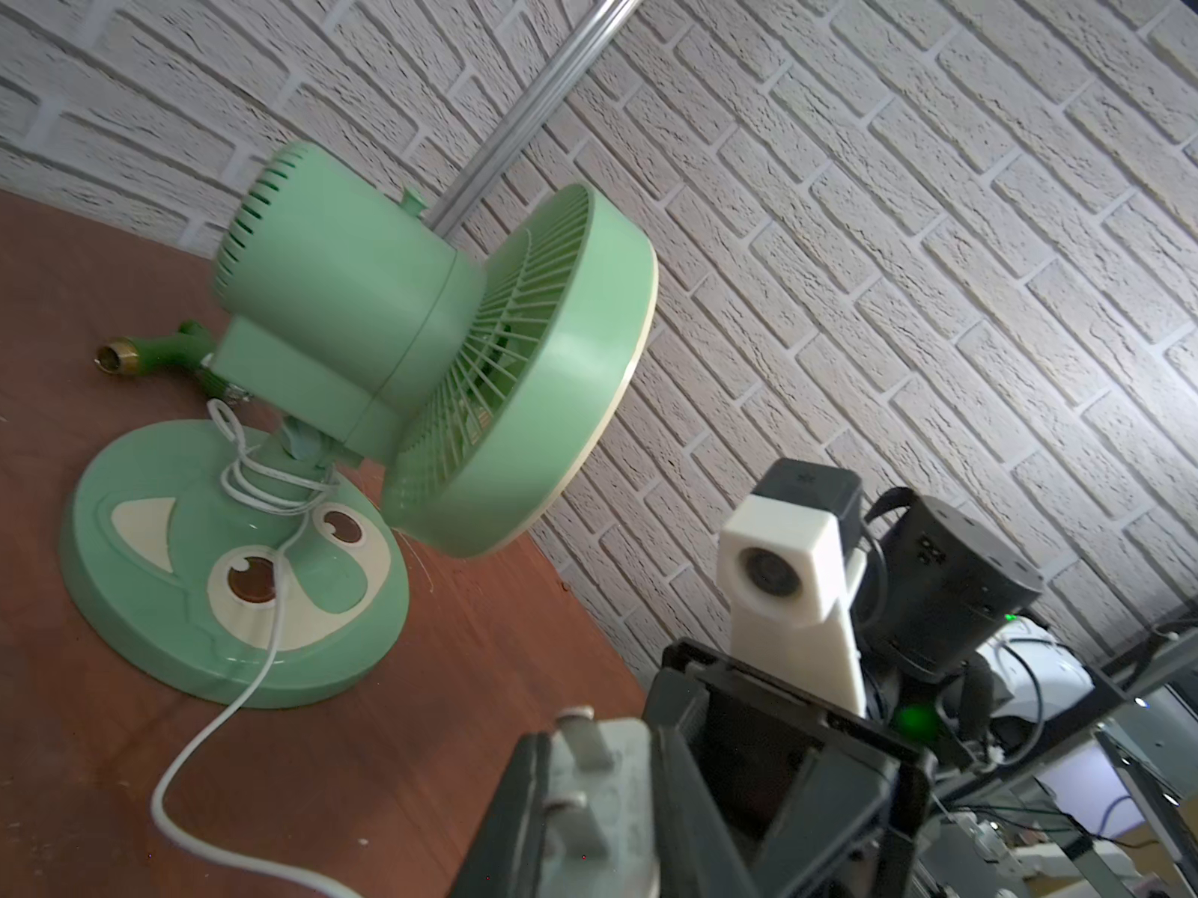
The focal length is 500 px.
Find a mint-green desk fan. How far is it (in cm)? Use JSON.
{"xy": [435, 366], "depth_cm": 26.2}
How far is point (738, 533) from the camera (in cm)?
17.3
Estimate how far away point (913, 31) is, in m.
0.592
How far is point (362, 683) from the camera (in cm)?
34.2
